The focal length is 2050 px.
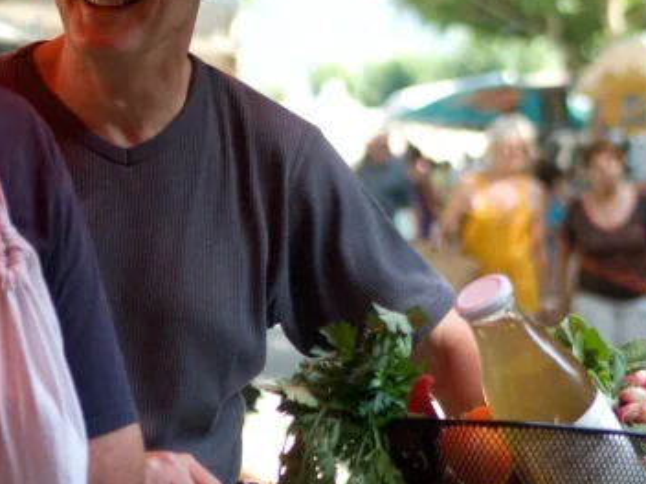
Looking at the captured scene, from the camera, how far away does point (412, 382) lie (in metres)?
2.63

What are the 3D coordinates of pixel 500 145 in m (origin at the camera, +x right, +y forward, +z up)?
(1.20, 13.88, 0.65)

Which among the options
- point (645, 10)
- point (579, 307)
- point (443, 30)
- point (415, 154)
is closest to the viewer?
point (579, 307)

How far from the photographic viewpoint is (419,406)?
8.68ft

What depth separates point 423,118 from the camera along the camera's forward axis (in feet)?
117

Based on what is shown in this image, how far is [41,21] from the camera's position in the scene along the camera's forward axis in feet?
37.9

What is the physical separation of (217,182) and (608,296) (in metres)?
10.1

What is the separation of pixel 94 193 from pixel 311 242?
348 mm

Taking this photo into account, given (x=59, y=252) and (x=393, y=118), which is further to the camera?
(x=393, y=118)

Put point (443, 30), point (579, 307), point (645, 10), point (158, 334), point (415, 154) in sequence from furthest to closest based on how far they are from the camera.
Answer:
1. point (443, 30)
2. point (645, 10)
3. point (415, 154)
4. point (579, 307)
5. point (158, 334)

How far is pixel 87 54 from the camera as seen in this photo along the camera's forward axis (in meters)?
3.06

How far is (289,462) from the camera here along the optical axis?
257cm

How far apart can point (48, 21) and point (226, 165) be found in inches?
339

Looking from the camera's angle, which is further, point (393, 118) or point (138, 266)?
point (393, 118)

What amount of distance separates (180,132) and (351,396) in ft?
2.22

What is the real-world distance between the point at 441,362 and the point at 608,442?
0.69 meters

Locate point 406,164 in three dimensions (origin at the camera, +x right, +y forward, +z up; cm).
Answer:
(124, 3046, 116)

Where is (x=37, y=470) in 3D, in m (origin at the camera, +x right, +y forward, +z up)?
(-0.30, 2.14, -0.24)

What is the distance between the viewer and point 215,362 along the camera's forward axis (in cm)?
304

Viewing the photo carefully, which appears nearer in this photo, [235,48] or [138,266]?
[138,266]

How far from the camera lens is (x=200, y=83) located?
3.19 meters

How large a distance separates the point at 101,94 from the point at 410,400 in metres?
0.74

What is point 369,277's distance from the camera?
3122 millimetres
